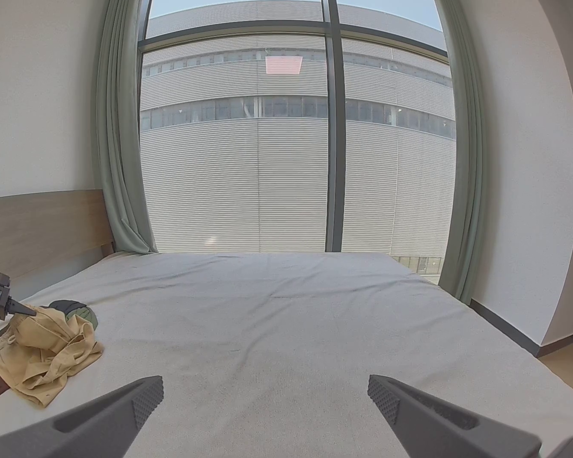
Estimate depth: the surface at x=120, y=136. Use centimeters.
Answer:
121 cm
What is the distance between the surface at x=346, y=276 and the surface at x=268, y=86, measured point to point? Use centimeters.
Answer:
136 cm
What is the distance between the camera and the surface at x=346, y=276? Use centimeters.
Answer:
101 cm
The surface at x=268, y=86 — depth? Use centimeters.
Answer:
145 cm
